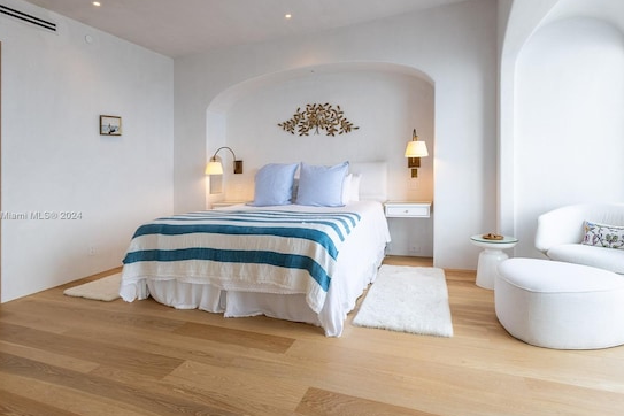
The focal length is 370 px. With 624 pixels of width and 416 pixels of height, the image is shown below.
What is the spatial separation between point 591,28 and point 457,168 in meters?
1.61

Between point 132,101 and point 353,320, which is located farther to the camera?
point 132,101

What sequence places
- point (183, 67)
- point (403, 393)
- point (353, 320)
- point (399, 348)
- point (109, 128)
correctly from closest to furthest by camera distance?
point (403, 393) → point (399, 348) → point (353, 320) → point (109, 128) → point (183, 67)

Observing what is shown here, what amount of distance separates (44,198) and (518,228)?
178 inches

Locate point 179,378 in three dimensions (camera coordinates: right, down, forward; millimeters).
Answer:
(-657, 848, 1789)

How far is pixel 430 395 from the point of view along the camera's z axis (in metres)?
1.64

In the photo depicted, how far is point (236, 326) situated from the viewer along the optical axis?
246cm

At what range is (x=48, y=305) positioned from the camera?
9.61ft

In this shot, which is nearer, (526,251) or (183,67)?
(526,251)

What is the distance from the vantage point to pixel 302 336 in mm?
2312

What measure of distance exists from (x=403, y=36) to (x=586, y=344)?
10.7 feet

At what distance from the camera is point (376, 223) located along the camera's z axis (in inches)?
144

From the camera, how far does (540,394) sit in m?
1.64

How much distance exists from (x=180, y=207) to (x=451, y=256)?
3.49m

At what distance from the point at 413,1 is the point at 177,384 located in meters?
3.83

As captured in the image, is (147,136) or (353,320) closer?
(353,320)

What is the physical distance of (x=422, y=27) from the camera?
12.8 feet

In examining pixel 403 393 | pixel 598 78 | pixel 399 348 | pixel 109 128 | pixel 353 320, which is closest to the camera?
pixel 403 393

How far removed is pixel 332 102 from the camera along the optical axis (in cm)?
472

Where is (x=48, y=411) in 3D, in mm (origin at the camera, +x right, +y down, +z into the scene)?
(-1125, 872, 1522)

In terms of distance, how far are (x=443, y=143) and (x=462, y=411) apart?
2.92m

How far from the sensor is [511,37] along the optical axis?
131 inches

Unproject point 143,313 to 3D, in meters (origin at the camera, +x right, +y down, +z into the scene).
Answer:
(-1.27, 0.79, 2.71)
